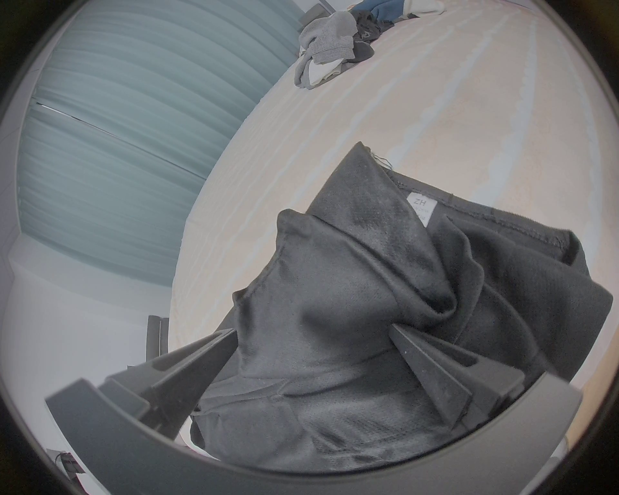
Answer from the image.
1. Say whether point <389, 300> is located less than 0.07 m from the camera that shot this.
No
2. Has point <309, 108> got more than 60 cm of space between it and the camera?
No
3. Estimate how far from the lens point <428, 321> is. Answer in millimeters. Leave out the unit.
72
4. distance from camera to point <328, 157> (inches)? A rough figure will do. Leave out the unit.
7
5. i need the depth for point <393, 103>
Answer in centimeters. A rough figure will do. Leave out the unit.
14
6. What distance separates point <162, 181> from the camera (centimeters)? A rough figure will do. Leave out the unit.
112
